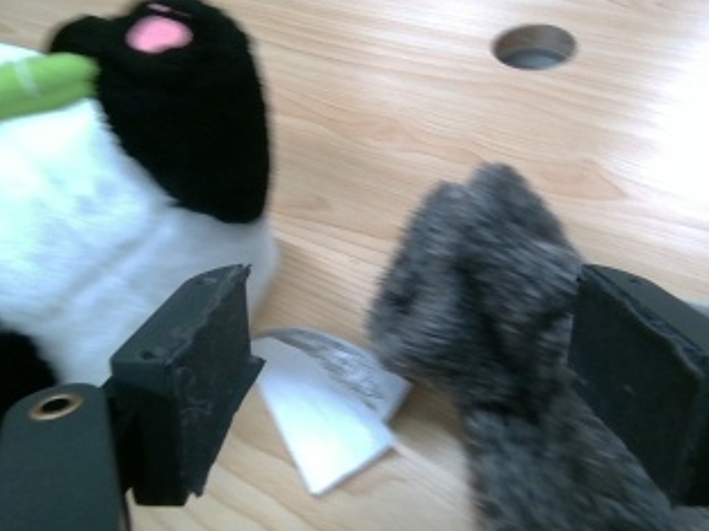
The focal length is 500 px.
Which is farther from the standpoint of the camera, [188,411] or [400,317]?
[400,317]

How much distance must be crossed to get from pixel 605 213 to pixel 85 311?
20.8 centimetres

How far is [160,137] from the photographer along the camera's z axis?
14.5 centimetres

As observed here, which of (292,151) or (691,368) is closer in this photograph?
(691,368)

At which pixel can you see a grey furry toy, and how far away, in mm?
[486, 292], 143 mm

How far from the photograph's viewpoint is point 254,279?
0.633 ft

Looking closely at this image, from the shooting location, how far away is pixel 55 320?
0.461 ft

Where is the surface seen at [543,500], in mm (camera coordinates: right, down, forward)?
(57, 71, 148)

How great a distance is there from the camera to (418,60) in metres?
0.312

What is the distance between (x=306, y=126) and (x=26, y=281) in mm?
189

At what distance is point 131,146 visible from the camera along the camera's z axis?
0.489 feet

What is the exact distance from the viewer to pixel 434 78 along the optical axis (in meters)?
0.299

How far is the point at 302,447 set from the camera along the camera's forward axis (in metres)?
0.183

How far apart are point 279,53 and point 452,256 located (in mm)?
261

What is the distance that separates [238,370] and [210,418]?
1.3 centimetres

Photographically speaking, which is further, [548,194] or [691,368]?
[548,194]

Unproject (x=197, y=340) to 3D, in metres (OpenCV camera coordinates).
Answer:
(-0.023, 0.011, 0.072)

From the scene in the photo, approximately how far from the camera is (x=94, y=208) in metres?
0.148
